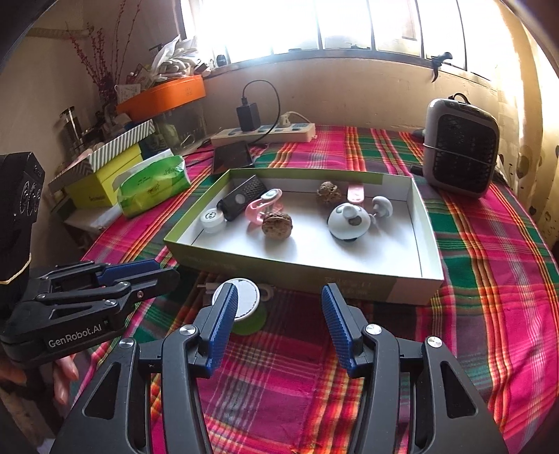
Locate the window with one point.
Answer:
(314, 24)

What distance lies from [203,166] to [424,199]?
401 mm

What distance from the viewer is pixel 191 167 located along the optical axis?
420mm

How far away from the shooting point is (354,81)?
16.94 inches

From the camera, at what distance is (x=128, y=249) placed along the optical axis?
0.817 feet

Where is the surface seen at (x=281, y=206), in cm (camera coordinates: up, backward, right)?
(3.4, -25.6, 0.4)

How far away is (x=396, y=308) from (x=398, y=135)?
0.461 metres

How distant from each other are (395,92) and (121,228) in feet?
2.247

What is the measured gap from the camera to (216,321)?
86 millimetres

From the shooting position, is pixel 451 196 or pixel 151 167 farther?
pixel 151 167

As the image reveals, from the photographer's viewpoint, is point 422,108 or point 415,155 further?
point 422,108

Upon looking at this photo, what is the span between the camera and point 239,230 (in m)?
0.237

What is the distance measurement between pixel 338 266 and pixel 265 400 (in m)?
0.125

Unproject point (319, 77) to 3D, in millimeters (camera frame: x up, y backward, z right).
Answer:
(416, -452, 109)

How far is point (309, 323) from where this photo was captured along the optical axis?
0.150 meters

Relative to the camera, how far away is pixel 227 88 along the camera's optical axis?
534 millimetres

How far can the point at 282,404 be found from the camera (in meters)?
0.107

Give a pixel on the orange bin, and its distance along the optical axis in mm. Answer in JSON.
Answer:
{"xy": [164, 93], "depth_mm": 401}

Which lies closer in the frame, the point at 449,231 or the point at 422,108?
the point at 449,231
